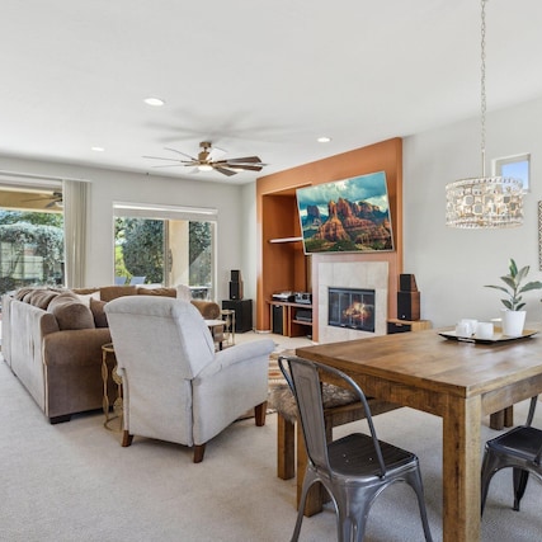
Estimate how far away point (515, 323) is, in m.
2.396
